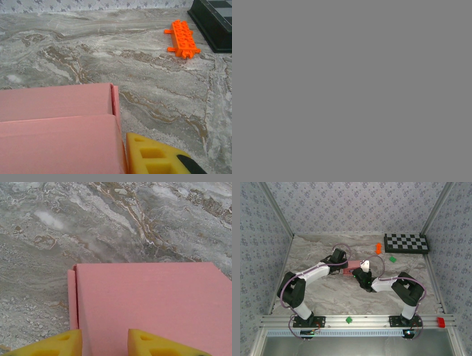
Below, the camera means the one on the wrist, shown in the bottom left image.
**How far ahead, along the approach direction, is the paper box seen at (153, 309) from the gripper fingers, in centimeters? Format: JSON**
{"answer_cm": 3.2}

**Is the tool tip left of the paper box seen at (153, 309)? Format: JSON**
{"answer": true}

